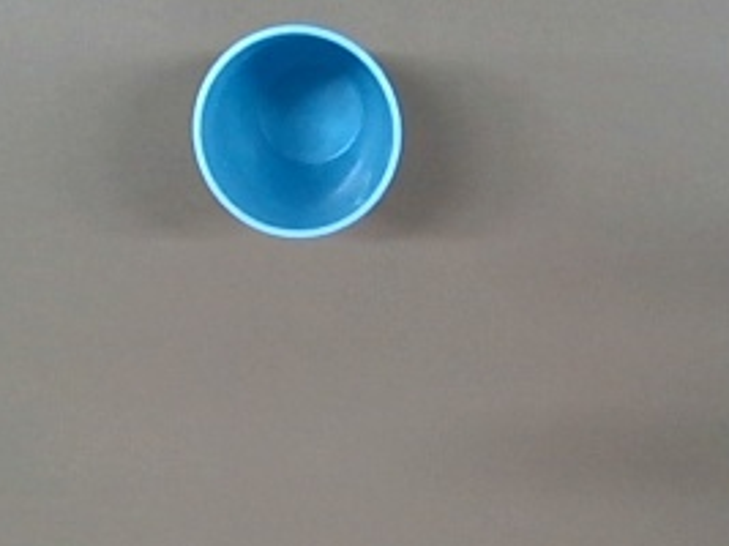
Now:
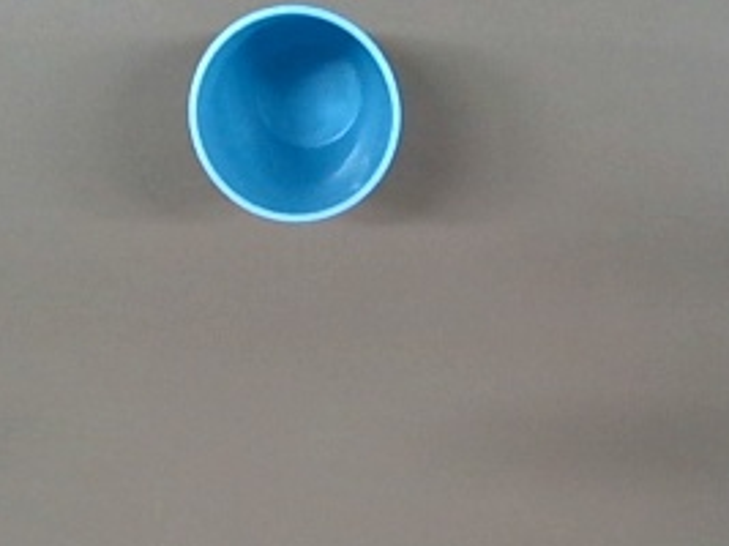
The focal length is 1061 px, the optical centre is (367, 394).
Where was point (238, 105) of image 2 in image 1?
[241, 122]
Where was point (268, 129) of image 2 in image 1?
[271, 146]
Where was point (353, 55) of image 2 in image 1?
[354, 73]
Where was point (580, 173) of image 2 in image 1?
[579, 189]
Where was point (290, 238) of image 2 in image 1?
[292, 254]
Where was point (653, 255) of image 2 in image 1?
[652, 269]
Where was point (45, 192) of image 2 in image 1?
[50, 208]
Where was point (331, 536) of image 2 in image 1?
out of view
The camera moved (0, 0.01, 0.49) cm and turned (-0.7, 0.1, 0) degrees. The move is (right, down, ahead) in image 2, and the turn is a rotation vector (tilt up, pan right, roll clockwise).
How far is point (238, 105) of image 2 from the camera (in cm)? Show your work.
Match in image 1: (241, 122)
Lens distortion: small
Corrected for the turn = (241, 122) rotated by (0.7, -0.1, 0) degrees = (239, 108)
Shift in y = 108 - 105 = 3 px, too small to triangulate
Estimated depth ~ 46.0 cm
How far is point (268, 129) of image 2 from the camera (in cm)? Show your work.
Match in image 1: (271, 146)
Lens distortion: small
Corrected for the turn = (271, 146) rotated by (0.7, -0.1, 0) degrees = (269, 132)
Shift in y = 132 - 129 = 3 px, too small to triangulate
Estimated depth ~ 48.9 cm
